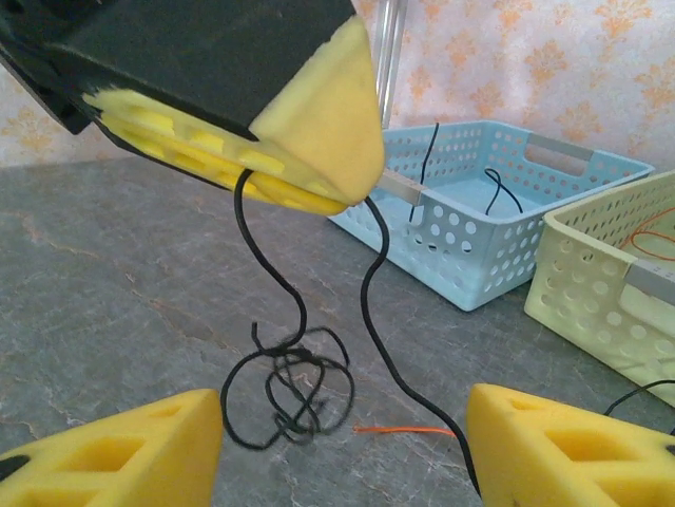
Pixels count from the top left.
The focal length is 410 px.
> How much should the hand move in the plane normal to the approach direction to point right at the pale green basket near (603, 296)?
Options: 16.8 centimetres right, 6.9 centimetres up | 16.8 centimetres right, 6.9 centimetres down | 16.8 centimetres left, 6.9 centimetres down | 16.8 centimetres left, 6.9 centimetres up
16.8 centimetres right, 6.9 centimetres down
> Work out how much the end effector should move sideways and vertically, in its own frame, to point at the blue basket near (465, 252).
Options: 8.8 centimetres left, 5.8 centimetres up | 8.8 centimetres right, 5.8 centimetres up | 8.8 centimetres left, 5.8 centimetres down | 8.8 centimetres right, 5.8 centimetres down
8.8 centimetres right, 5.8 centimetres down
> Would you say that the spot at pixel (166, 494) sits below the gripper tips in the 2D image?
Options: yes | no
yes
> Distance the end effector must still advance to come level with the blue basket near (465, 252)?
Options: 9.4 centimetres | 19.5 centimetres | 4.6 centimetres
19.5 centimetres
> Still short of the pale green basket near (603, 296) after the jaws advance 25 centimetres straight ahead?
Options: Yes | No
No
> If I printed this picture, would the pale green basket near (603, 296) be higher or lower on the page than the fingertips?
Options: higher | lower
higher
